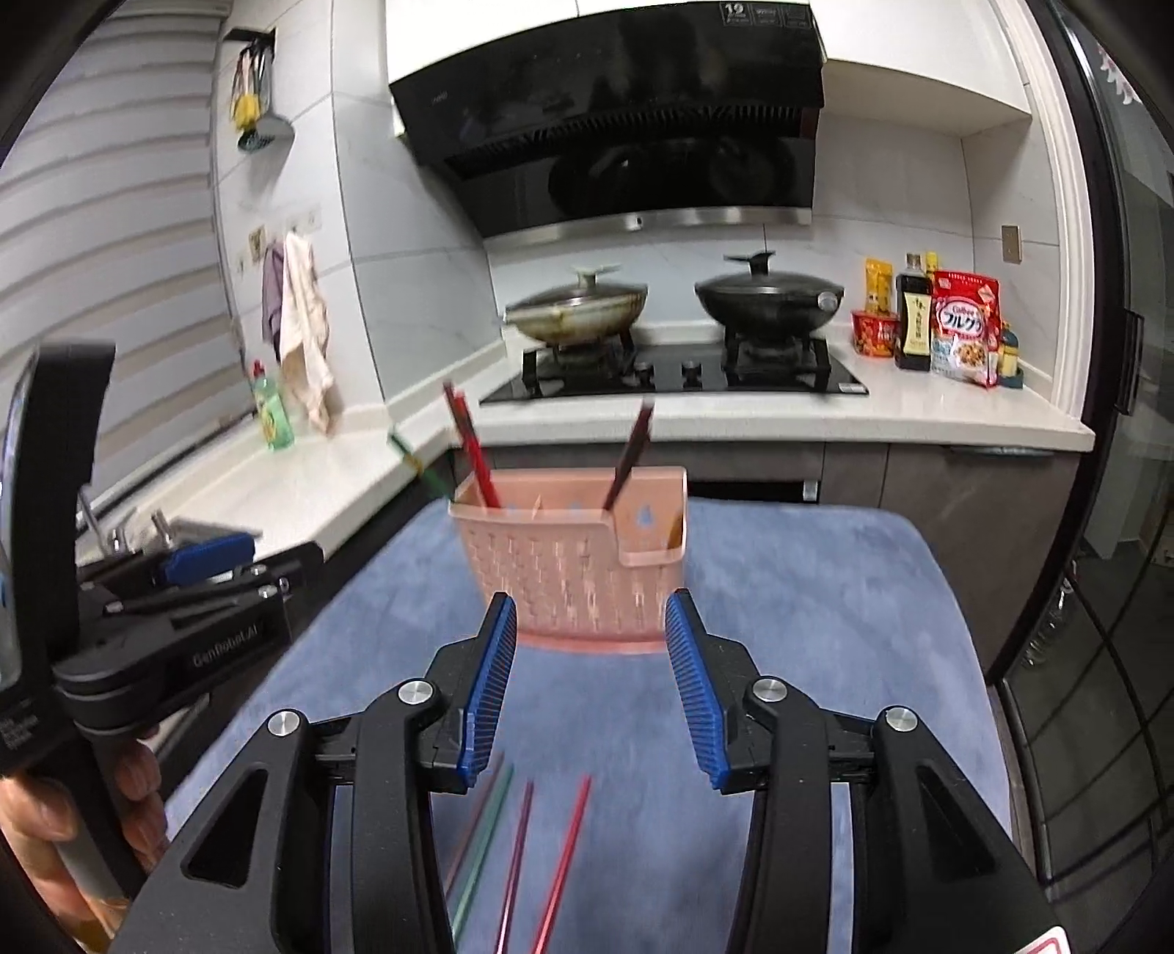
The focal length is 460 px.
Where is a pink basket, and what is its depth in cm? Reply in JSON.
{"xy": [588, 577], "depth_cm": 35.1}
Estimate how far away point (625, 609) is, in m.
0.36
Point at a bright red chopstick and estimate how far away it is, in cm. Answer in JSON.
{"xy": [585, 789], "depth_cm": 27.2}
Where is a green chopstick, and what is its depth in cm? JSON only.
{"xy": [486, 829], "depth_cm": 24.6}
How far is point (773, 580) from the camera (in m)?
0.43
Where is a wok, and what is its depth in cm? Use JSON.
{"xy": [768, 306], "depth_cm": 74.1}
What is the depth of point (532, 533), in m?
0.34
